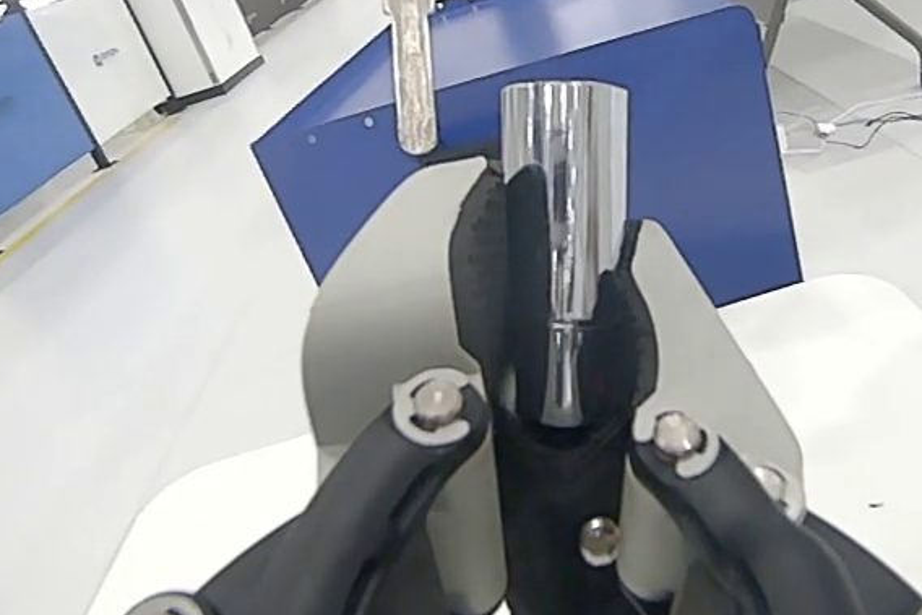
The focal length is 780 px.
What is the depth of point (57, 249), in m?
3.81
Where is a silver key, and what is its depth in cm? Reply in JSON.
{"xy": [413, 52], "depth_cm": 15.1}
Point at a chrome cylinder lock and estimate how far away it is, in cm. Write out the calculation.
Pixel: (564, 184)
Endpoints: (565, 81), (565, 427)
Size in the image = 427 - 81 = 346 px
True size ~ 5.2 cm
Distance from the camera = focal length * true size / size in the image = 780 * 5.2 / 346 = 11.7 cm
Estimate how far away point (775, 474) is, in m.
0.09
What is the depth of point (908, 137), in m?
2.26
